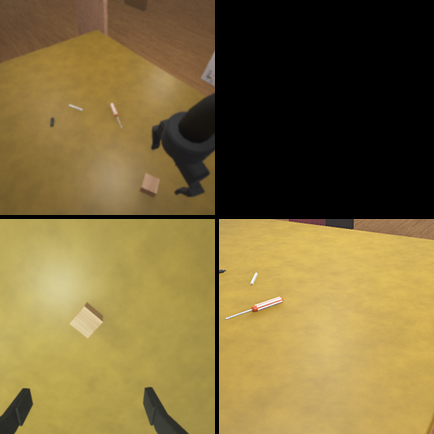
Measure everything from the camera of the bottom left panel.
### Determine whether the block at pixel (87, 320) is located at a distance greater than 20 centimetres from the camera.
yes

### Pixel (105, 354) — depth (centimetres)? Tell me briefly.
The depth of pixel (105, 354) is 34.6 centimetres.

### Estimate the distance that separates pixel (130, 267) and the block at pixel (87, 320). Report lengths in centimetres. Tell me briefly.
Measured point to point, pixel (130, 267) and the block at pixel (87, 320) are 13.0 centimetres apart.

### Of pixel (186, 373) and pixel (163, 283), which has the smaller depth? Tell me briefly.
From the camera's viewpoint, the closer of pixel (186, 373) and pixel (163, 283) is pixel (163, 283).

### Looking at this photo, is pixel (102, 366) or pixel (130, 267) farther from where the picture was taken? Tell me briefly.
Checking pixel (102, 366) against pixel (130, 267), the farther from the camera turns out to be pixel (102, 366).

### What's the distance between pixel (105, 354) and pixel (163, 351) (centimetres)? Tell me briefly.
As the crow flies, pixel (105, 354) to pixel (163, 351) is 13.2 centimetres.

